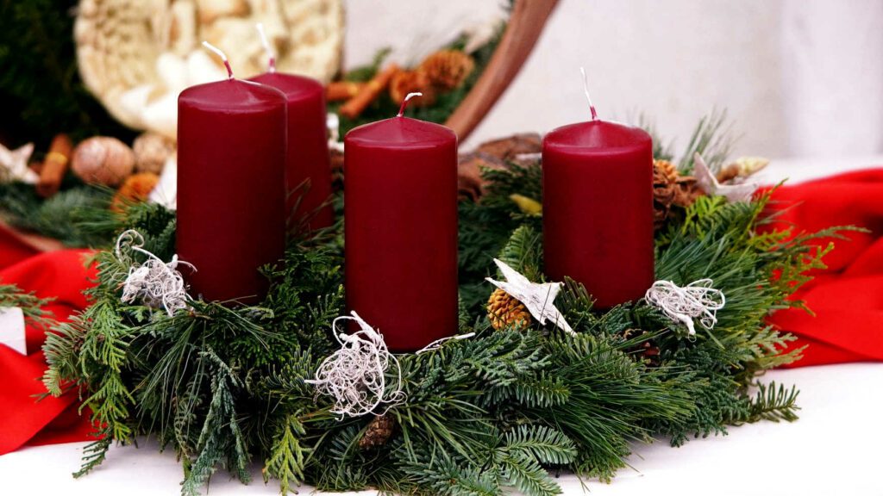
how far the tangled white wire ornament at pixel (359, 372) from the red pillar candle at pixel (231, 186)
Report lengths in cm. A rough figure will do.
Approx. 14 centimeters.
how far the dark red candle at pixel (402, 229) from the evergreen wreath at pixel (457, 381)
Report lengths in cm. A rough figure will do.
Approx. 10 centimeters.
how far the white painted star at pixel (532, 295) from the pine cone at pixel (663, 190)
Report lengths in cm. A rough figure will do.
Approx. 19 centimeters.
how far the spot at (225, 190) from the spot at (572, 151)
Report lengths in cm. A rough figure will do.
Approx. 22 centimeters.
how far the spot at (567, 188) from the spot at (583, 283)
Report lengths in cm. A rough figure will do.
Approx. 6 centimeters.
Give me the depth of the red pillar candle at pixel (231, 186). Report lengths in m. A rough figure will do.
Approx. 0.93 meters.
